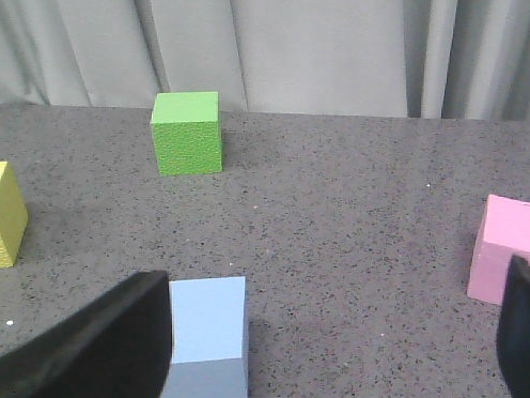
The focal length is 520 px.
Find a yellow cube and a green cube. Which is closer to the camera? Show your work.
Yellow cube: pixel (5, 212), depth ~ 41.2 cm
Green cube: pixel (187, 132), depth ~ 49.8 cm
Compare the depths: 41.2 < 49.8
Closer: yellow cube
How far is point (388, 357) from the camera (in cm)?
36.3
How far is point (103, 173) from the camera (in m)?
0.523
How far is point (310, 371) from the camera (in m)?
0.352
